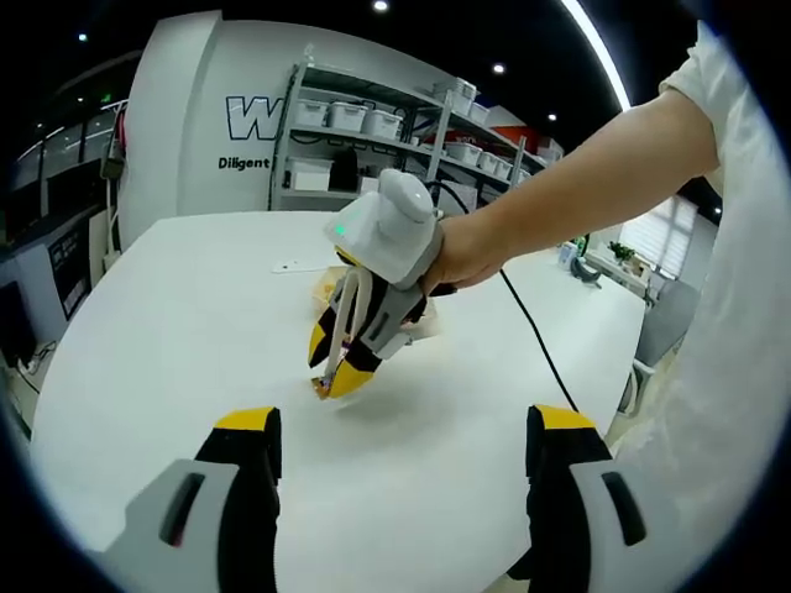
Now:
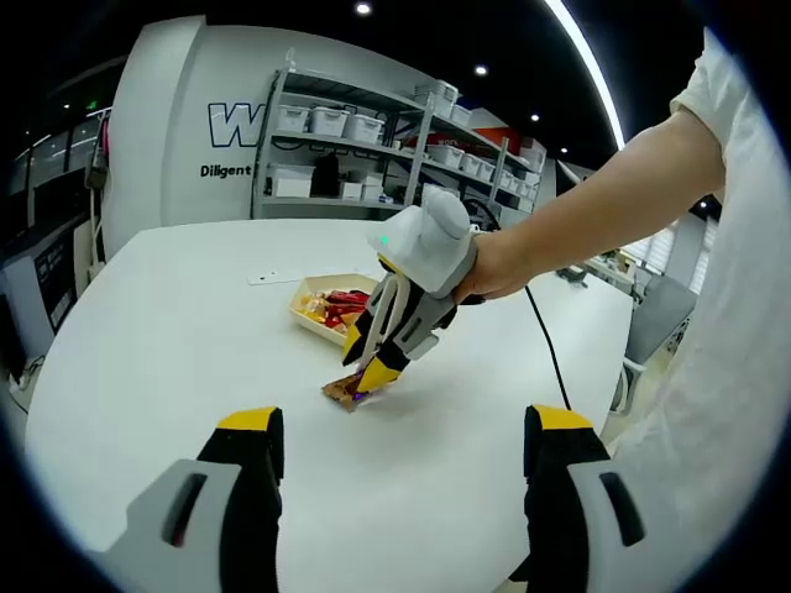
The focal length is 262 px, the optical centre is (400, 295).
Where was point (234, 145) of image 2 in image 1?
[252, 138]
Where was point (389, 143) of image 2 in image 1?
[408, 140]
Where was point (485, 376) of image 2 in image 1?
[500, 366]
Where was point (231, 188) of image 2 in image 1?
[249, 180]
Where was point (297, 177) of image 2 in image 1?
[315, 170]
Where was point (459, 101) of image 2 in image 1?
[477, 99]
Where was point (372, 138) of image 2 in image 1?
[391, 134]
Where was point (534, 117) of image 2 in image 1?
[551, 117]
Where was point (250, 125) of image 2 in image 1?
[268, 118]
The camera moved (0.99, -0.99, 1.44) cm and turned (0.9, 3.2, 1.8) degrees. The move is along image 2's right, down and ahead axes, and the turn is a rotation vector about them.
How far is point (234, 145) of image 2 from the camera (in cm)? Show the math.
Same point in image 1: (252, 138)
Lens distortion: too large to triangulate
Depth by eye: about 183.1 cm
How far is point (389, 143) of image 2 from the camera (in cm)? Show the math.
Same point in image 1: (408, 140)
Lens distortion: too large to triangulate
Depth by eye: about 273.2 cm
